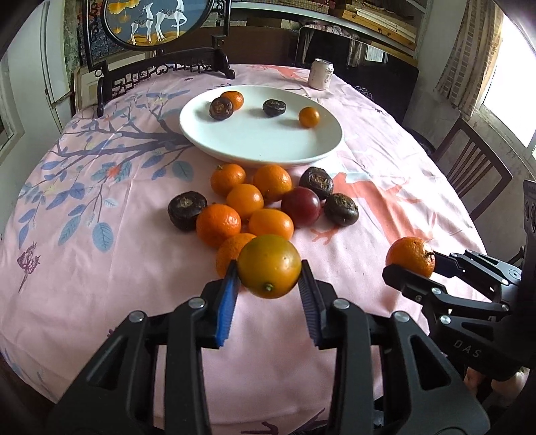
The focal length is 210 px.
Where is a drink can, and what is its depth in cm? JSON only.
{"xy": [322, 74], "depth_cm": 45.9}
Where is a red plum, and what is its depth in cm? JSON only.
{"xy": [300, 206], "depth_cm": 19.1}
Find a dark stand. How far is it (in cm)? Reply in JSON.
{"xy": [192, 58], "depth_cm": 42.9}
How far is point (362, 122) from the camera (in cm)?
39.0
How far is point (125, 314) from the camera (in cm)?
12.8
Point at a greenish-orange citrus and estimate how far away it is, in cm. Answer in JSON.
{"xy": [269, 266], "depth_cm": 9.8}
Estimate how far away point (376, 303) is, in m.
0.16
